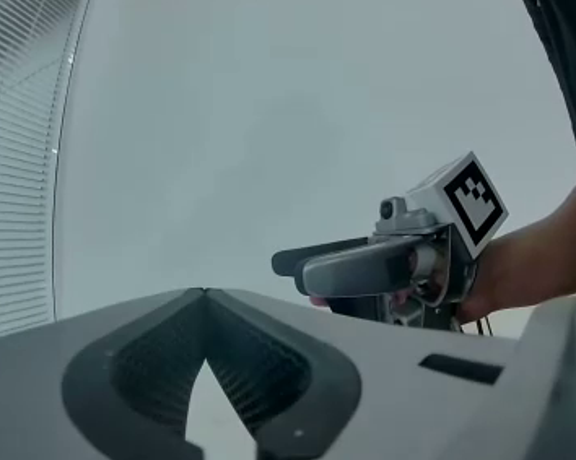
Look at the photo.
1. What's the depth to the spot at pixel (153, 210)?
Maybe 651 mm.
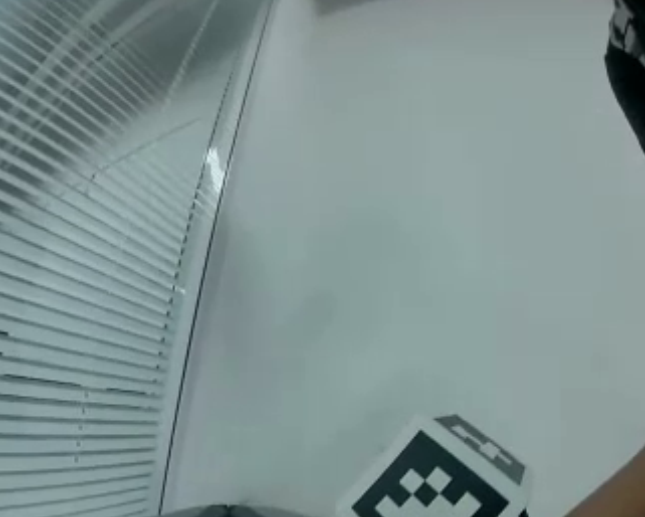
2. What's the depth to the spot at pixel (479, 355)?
Maybe 480 mm.
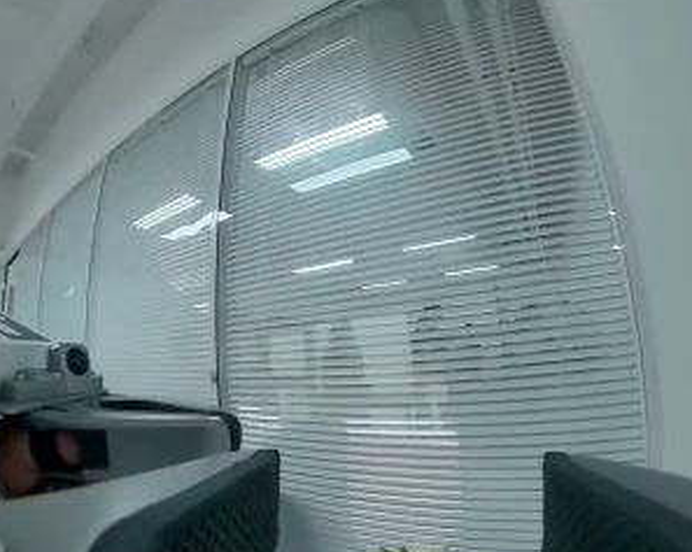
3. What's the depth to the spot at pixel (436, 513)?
Maybe 687 mm.
